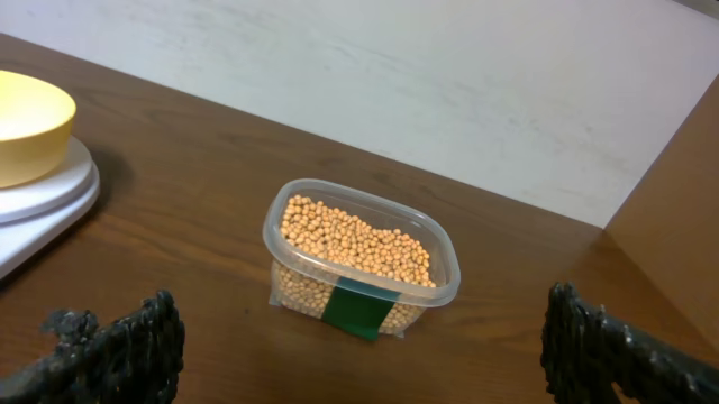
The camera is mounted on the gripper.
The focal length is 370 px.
The lateral shift required before the jaws line up with the pale-yellow bowl located at <36, 104> is 26.5 centimetres to the left.
Depth-wise, along the approach, the scale located at <43, 203> lies in front of the fingers by 16.2 centimetres.
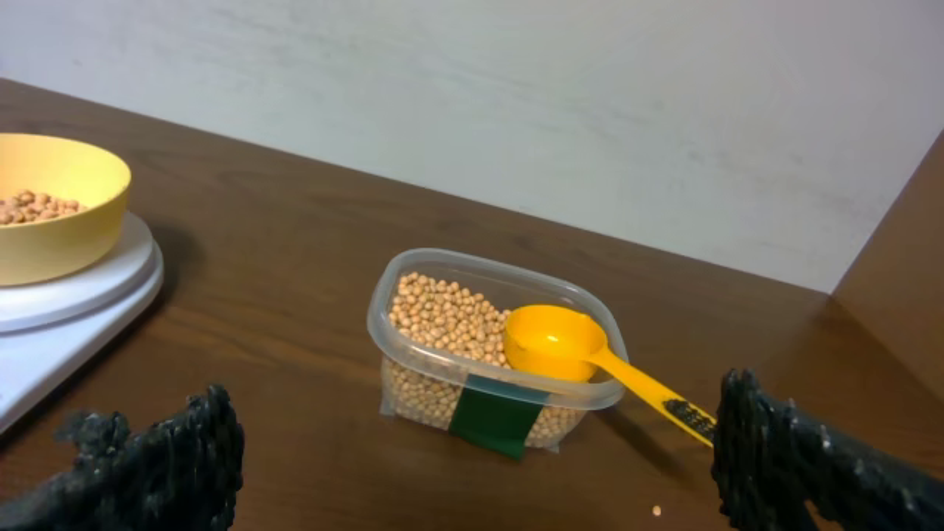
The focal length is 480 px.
The lateral shift required before the jaws line up with the yellow scoop located at <555, 339> is 5.7 centimetres to the right.
Depth-wise, along the approach, the bowl located at <64, 168> lies in front of the fingers by 24.0 centimetres.
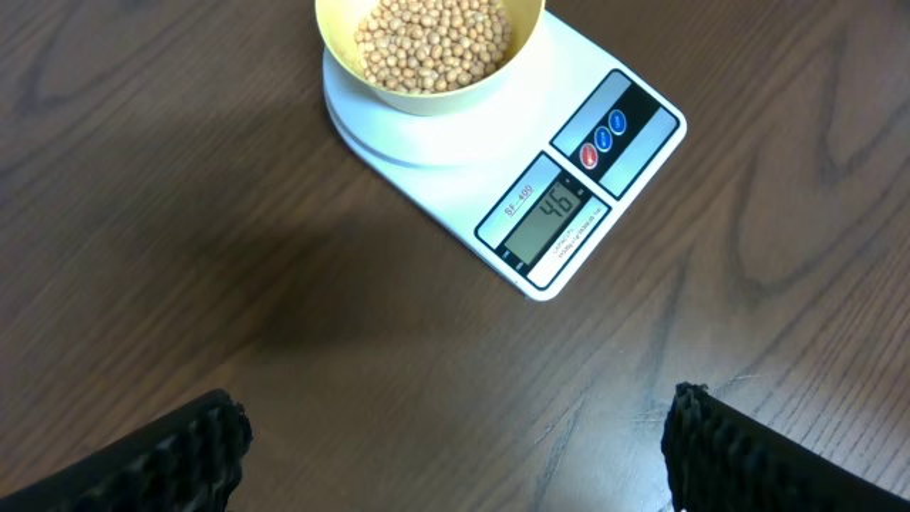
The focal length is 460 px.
The lateral shift required before the jaws line up with the scale located at <526, 169> is 4.2 centimetres to the right.
Depth-wise, along the approach, the scale located at <526, 169> lies in front of the fingers by 20.3 centimetres.
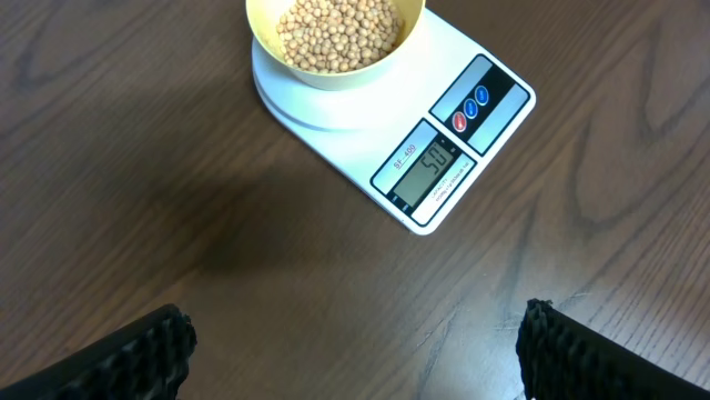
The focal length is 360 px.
The lateral shift required before the jaws line up with the small blue label located at <482, 92> is 10.0 centimetres to the right.
Depth-wise, along the approach, the bowl located at <353, 77> lies in front of the fingers by 17.6 centimetres.
